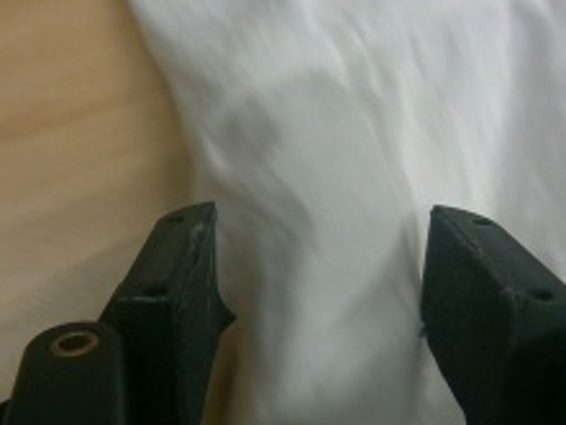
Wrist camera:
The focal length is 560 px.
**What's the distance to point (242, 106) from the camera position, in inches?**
5.5 inches.

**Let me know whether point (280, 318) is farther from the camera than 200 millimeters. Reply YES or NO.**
NO.

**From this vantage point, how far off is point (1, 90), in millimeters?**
146 millimeters.

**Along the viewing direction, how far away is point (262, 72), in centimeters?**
14.7 centimeters.

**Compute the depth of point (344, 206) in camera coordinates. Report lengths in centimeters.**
12.7 centimeters.

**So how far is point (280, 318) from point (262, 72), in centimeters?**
6.9 centimeters.

